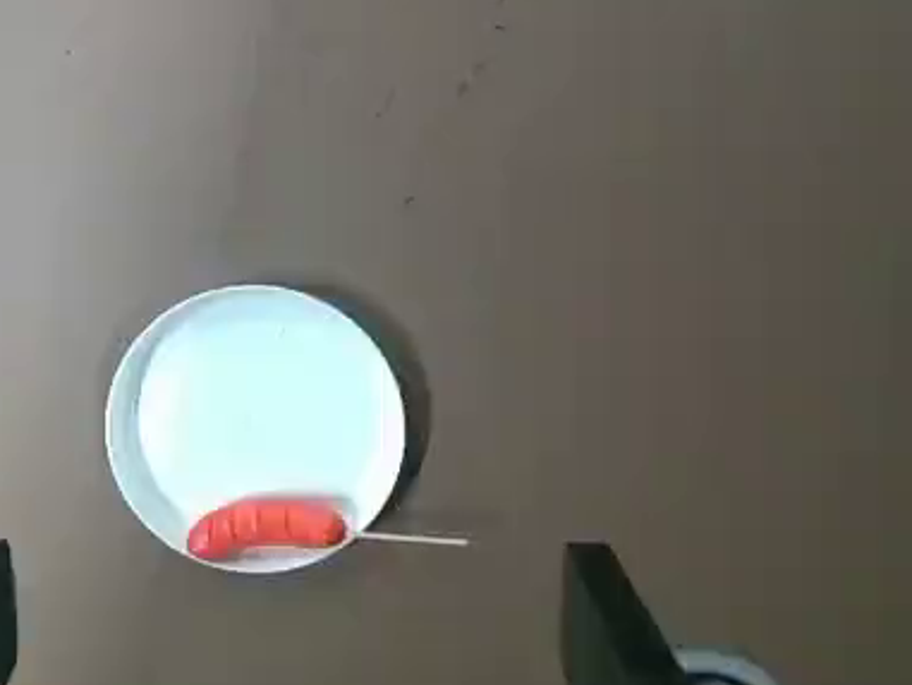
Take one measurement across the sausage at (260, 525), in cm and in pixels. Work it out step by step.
Actual size ≈ 9.3 cm
Edge pixels: (191, 534), (340, 516)
Size in the image = √((340 − 191)² + (534 − 516)²) = 150 px
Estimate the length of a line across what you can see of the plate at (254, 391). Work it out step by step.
Actual size ≈ 18.3 cm
Edge pixels: (107, 437), (401, 396)
Size in the image = √((401 − 107)² + (437 − 396)²) = 297 px
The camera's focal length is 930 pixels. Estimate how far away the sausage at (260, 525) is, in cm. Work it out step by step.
Depth = focal length × actual size / size in the image = 930 × 9.3 / 150 = 57.7 cm
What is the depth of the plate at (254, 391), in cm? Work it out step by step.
Depth = focal length × actual size / size in the image = 930 × 18.3 / 297 = 57.3 cm
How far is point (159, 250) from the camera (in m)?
0.573
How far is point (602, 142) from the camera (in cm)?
56.3
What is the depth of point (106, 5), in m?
0.554
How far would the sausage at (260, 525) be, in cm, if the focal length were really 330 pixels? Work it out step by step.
Depth = focal length × actual size / size in the image = 330 × 9.3 / 150 = 20.5 cm
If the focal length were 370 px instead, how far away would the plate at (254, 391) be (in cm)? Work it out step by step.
Depth = focal length × actual size / size in the image = 370 × 18.3 / 297 = 22.8 cm
